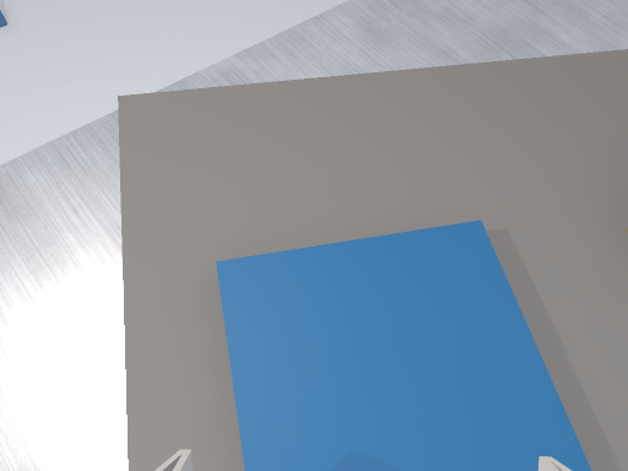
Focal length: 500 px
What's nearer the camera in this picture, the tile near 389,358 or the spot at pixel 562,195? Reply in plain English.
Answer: The tile near 389,358.
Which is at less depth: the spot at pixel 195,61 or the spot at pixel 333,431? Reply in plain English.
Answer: The spot at pixel 333,431.
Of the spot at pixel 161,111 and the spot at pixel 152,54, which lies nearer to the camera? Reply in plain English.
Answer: The spot at pixel 161,111.
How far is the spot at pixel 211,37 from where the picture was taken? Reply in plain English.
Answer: The depth is 1.548m.
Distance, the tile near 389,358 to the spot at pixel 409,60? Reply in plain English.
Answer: It comes to 0.155m.
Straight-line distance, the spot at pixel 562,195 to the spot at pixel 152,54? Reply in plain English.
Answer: Approximately 1.500m.
